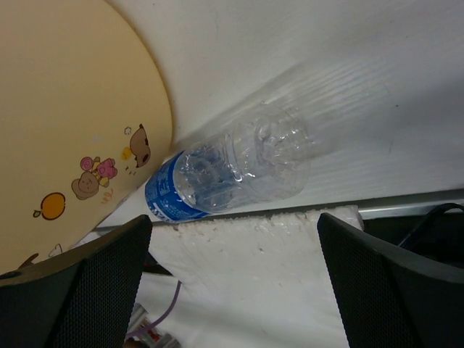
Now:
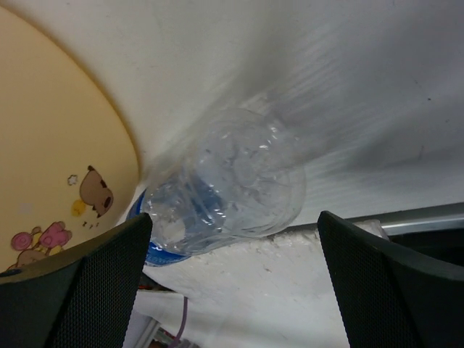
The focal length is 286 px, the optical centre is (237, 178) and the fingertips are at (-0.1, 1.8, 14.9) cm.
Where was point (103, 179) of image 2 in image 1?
[147, 138]
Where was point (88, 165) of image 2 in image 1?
[140, 123]
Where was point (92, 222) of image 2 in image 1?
[132, 169]
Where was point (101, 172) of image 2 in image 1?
[147, 132]
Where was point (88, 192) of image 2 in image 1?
[135, 144]
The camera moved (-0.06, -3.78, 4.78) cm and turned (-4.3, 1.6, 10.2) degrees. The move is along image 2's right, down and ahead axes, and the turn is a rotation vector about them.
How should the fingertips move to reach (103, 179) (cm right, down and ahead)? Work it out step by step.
Match in image 1: (147, 138)
Lens distortion: small
With the camera's turn undone = (147, 138) rotated by (4.3, -1.6, -10.2) degrees = (129, 133)
Shift in y = 133 − 179 = -46 px
Pixels from centre = 133 − 178 = -45 px
Depth = (focal length × move down − pixels from centre × move ahead) ÷ shift = (286 × (-3.78) − (-45) × 4.78) ÷ (-46) = (-1081.08 − (-215.1)) ÷ (-46) = -865.98 ÷ (-46) = 18.8 cm
Right of the camera = (x − centre x) × depth ÷ focal length = (103 − 237) × 18.8 ÷ 286 = -8.8 cm
Down from the camera = (y − centre y) × depth ÷ focal length = (179 − 178) × 18.8 ÷ 286 = 0.1 cm
Offset = (right, down, depth) − fingertips = (-8.8, 0.1, 18.8) − (-0.1, 1.8, 14.9) = (-8.7, -1.7, 3.9) cm
Would closing now pinch that exact spot? no
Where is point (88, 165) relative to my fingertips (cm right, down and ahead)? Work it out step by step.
Match in image 1: (140, 123)
Lens distortion: small
With the camera's turn undone = (140, 123) rotated by (4.3, -1.6, -10.2) degrees = (119, 119)
Shift in y = 119 − 165 = -46 px
Pixels from centre = 119 − 178 = -59 px
Depth = (focal length × move down − pixels from centre × move ahead) ÷ shift = (286 × (-3.78) − (-59) × 4.78) ÷ (-46) = (-1081.08 − (-282.02)) ÷ (-46) = -799.06 ÷ (-46) = 17.4 cm
Right of the camera = (x − centre x) × depth ÷ focal length = (88 − 237) × 17.4 ÷ 286 = -9.1 cm
Down from the camera = (y − centre y) × depth ÷ focal length = (165 − 178) × 17.4 ÷ 286 = -0.8 cm
Offset = (right, down, depth) − fingertips = (-9.1, -0.8, 17.4) − (-0.1, 1.8, 14.9) = (-9.0, -2.6, 2.5) cm
Would closing now pinch that exact spot? no
